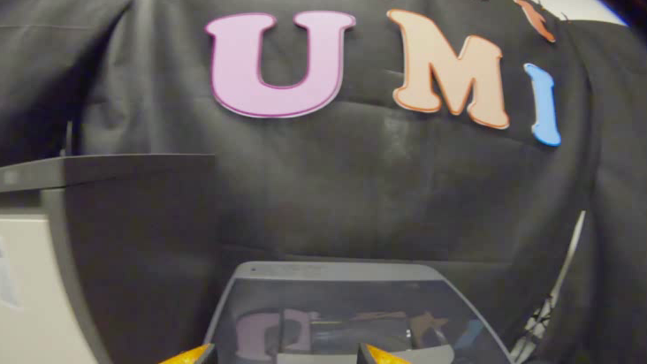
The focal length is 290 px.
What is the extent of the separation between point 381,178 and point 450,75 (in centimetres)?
31.2

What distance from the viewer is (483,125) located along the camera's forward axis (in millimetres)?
566

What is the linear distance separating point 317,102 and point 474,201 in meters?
0.400

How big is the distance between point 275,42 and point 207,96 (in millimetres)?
180

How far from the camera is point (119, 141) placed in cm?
48.4

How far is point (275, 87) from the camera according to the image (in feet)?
1.675

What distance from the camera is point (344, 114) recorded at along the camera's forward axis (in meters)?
0.537

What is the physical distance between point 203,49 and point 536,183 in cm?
82.4

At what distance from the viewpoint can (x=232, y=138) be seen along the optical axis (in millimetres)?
523

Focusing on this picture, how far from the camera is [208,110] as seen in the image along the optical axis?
513 millimetres

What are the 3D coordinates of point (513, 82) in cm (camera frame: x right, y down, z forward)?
(47.2, -31.8, 57.0)

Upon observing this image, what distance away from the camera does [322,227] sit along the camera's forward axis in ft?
1.817

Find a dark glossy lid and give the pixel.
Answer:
[346,336]

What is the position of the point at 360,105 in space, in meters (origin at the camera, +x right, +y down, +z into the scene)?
(0.071, -0.171, 0.539)

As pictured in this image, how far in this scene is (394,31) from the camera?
53.5 cm
